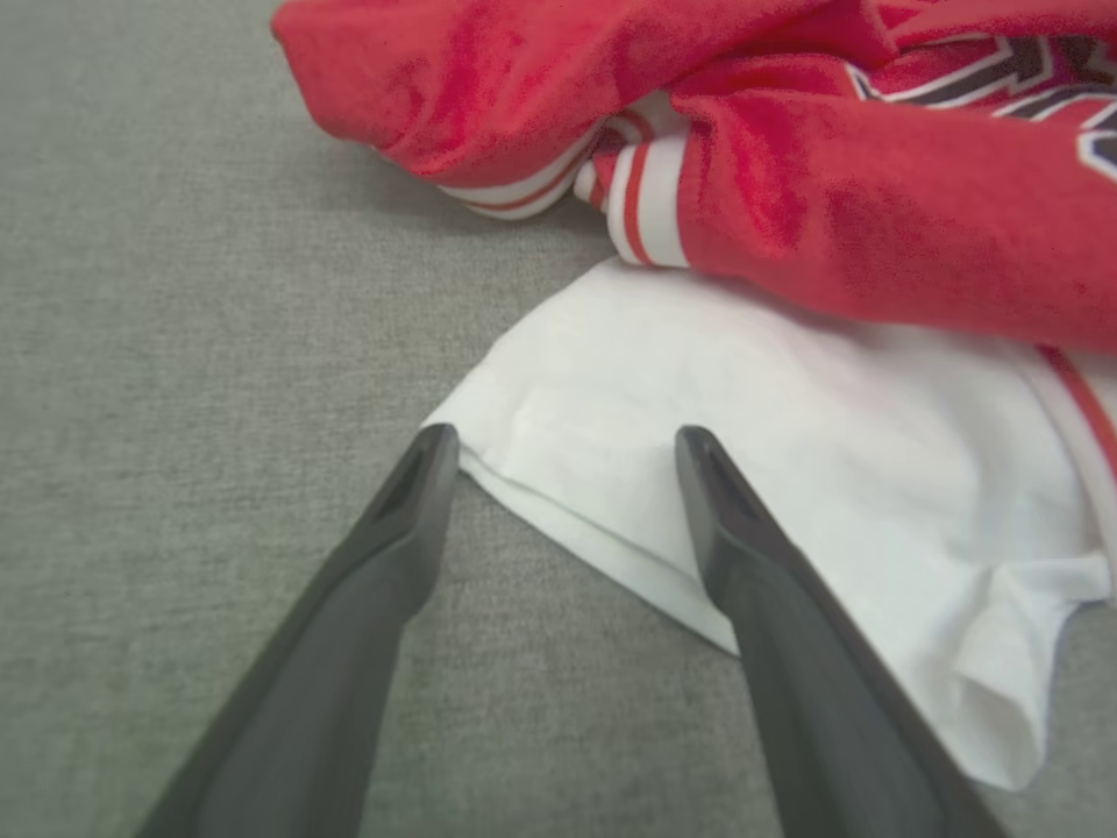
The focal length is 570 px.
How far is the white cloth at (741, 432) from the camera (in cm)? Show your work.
True size ≈ 12.7 cm
Edges: (523, 320), (1076, 605)
Size in pixels = √((1076 - 523)² + (605 - 320)²) = 622 px
Distance from the camera = focal length · true size / size in pixels = 570 · 12.7 / 622 = 11.6 cm
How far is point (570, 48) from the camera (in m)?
0.118
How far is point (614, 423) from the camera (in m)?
0.120
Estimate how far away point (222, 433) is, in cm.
11.5
